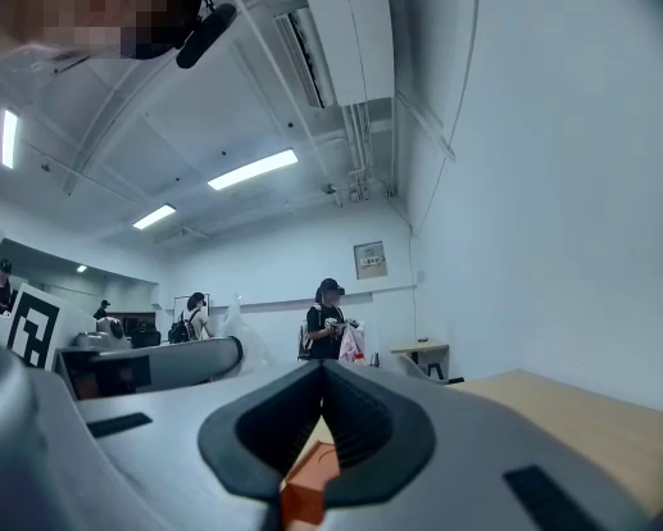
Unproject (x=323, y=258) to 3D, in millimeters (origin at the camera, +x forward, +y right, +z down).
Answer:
(3113, -123, -113)

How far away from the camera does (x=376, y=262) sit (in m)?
2.912

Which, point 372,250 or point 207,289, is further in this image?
point 207,289

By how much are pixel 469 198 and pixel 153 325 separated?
13.437ft

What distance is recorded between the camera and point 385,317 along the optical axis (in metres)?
2.734

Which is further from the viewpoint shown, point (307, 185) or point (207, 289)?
point (207, 289)

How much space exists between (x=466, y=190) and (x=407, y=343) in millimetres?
2124

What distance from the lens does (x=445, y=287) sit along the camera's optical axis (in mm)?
1731

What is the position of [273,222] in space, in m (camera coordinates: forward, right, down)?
(3.467, -1.074, -0.806)

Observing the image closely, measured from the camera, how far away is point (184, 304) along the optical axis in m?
3.535

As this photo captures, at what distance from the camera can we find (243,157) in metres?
2.425

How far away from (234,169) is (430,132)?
2.007 meters

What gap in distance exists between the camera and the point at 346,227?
3137 mm

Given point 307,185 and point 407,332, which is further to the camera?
point 307,185

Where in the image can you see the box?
(303,498)

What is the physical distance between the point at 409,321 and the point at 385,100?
110.90 inches

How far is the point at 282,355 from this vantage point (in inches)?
116.75

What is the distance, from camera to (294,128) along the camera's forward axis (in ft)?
7.000
